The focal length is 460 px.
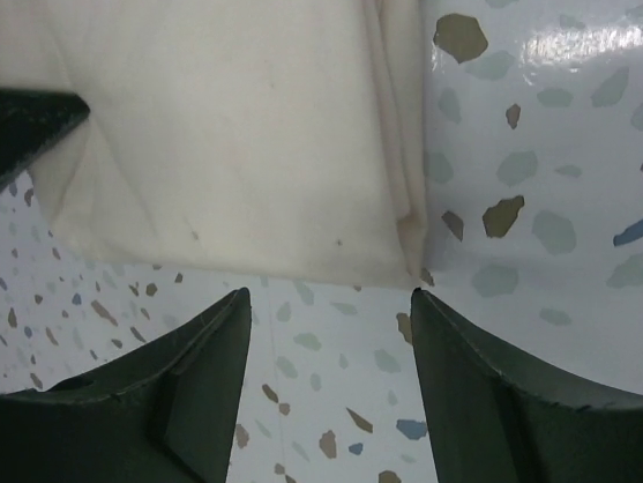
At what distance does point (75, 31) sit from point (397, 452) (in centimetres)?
28.5

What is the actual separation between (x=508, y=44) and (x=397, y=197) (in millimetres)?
70

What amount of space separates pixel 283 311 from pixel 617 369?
16.0cm

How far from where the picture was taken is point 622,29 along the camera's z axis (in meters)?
0.143

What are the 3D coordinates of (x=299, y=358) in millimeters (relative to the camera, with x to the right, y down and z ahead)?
(-12, 67, 258)

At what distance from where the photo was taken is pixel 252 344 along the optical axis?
10.84 inches

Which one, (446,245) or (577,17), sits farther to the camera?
(446,245)

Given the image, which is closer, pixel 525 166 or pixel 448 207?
pixel 525 166

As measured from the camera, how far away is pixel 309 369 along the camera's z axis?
25.7 centimetres

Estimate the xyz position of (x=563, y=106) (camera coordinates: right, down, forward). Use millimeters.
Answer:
(86, -48, 158)

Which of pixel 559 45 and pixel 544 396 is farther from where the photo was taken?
pixel 559 45

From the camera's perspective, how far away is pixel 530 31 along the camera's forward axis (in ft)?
0.515

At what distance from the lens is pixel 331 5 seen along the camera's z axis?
0.172m

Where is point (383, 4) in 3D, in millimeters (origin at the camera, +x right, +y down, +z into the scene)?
(24, -91, 174)

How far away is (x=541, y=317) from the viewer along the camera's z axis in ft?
0.596

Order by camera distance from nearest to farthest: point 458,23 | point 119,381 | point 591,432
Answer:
point 591,432, point 119,381, point 458,23

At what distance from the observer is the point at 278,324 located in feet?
0.850

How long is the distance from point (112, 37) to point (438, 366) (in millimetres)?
226

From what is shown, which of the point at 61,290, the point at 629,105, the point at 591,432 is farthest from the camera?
the point at 61,290

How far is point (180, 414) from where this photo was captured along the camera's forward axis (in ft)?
0.271

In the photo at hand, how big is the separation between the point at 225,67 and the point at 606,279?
0.179 metres

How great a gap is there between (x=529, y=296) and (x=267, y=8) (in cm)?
15.9

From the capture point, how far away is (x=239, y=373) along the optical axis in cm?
13.3
